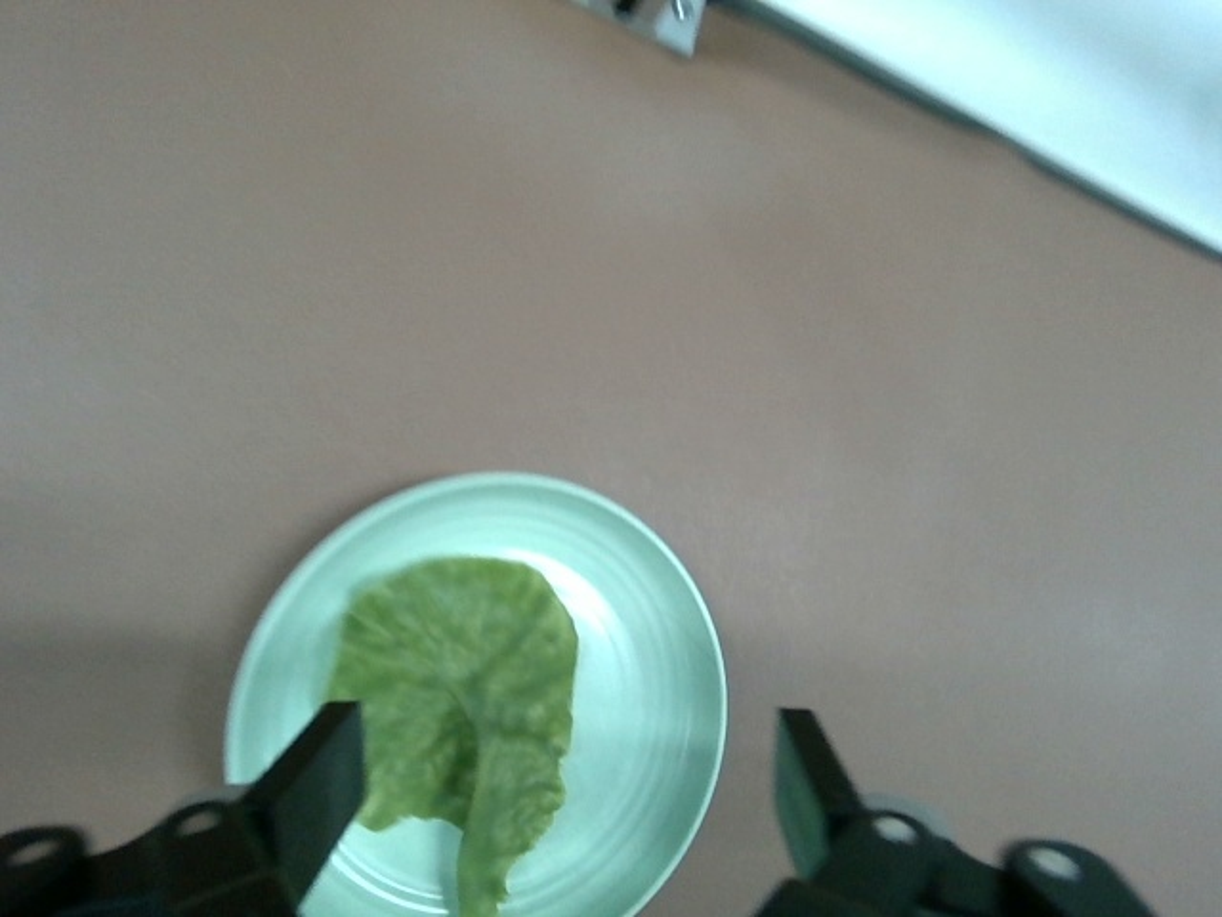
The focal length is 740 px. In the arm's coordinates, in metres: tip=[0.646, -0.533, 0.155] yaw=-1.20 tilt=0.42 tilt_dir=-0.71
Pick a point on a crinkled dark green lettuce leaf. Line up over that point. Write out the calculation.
Crinkled dark green lettuce leaf: pixel (455, 660)
Spot straight below the gripper: (460, 656)
Offset right in the picture ~ -0.003 m
Offset up in the picture ~ -0.001 m
Picture right, in the arm's axes = (cos(yaw), sin(yaw)) = (cos(-1.20), sin(-1.20)) = (0.362, -0.932)
Picture up, in the arm's axes = (-sin(yaw), cos(yaw)) = (0.932, 0.362)
Move = offset right * picture right + offset up * picture up = -0.003 * (0.362, -0.932) + (-0.001) * (0.932, 0.362) = (-0.002, 0.002) m
New position = tip + move = (0.646, -0.533) + (-0.002, 0.002) = (0.644, -0.531) m
Distance to move = sqrt((-0.002)**2 + 0.002**2) = 0.003 m
Lined up to begin with (within 0.02 m)? 0.003 < 0.02, so yes
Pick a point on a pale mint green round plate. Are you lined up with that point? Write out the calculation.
Pale mint green round plate: pixel (642, 763)
Spot straight below the gripper: (460, 656)
Offset right in the picture ~ 0.080 m
Offset up in the picture ~ -0.051 m
Picture right, in the arm's axes = (cos(yaw), sin(yaw)) = (cos(-1.20), sin(-1.20)) = (0.362, -0.932)
Picture up, in the arm's axes = (-sin(yaw), cos(yaw)) = (0.932, 0.362)
Move = offset right * picture right + offset up * picture up = 0.080 * (0.362, -0.932) + (-0.051) * (0.932, 0.362) = (-0.019, -0.093) m
New position = tip + move = (0.646, -0.533) + (-0.019, -0.093) = (0.627, -0.626) m
Distance to move = sqrt((-0.019)**2 + (-0.093)**2) = 0.095 m
Lined up (within 0.02 m)? 0.095 >= 0.02, so no
